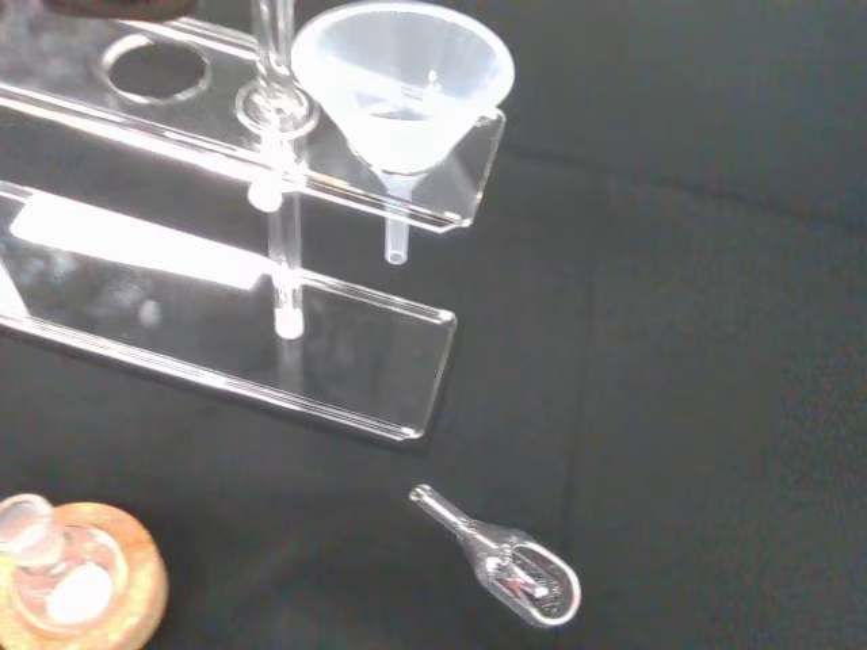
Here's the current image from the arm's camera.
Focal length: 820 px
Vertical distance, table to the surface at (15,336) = 0 mm
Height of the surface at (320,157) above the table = 188 mm
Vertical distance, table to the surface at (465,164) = 187 mm
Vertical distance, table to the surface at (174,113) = 192 mm
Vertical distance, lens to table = 447 mm
